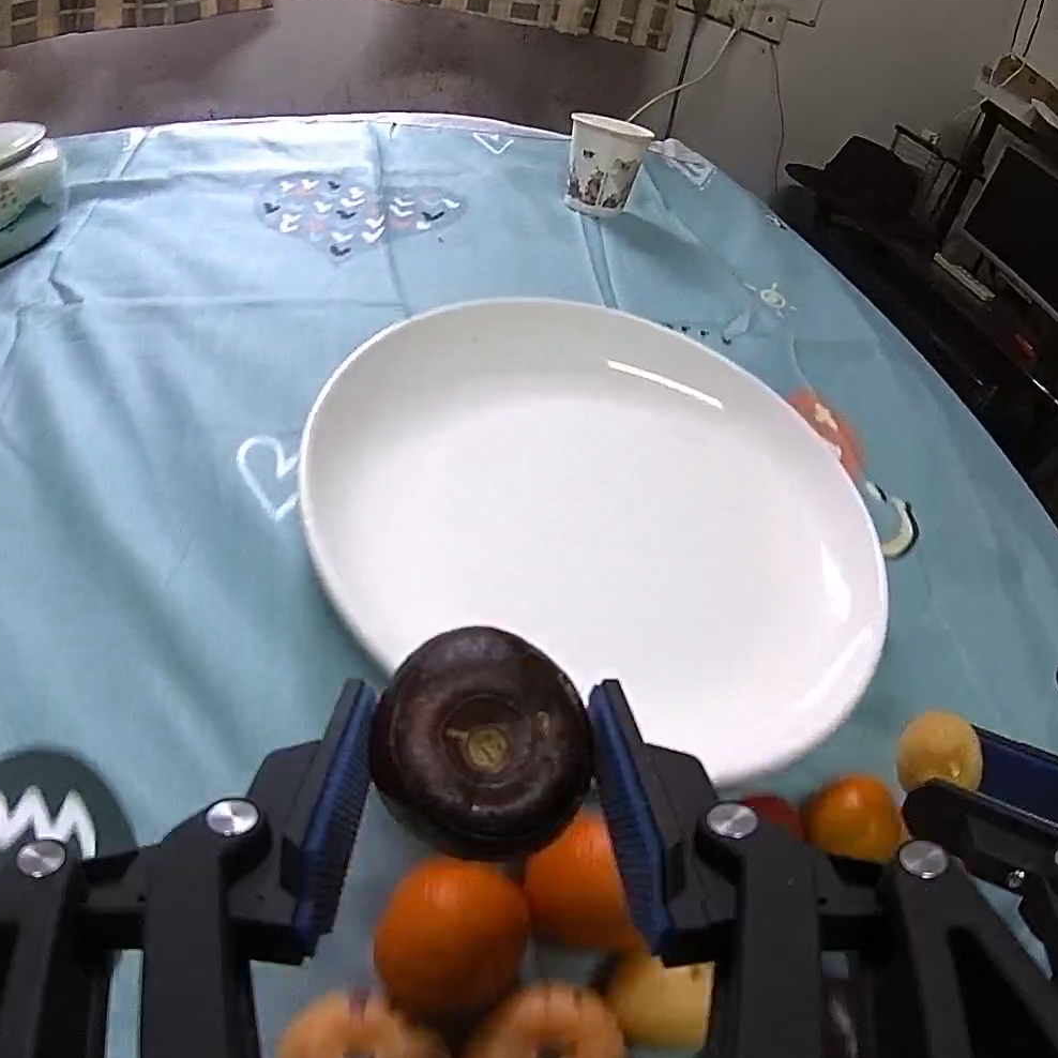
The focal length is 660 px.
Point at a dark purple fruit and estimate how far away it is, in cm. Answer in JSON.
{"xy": [482, 743], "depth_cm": 11.0}
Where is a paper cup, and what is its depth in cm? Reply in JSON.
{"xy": [607, 149], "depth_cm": 47.1}
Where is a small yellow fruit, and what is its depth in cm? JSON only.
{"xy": [940, 747], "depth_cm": 13.6}
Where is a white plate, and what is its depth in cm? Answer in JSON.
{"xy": [572, 478], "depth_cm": 29.4}
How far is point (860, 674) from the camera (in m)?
0.216
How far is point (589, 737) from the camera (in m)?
0.115
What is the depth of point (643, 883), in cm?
7.7
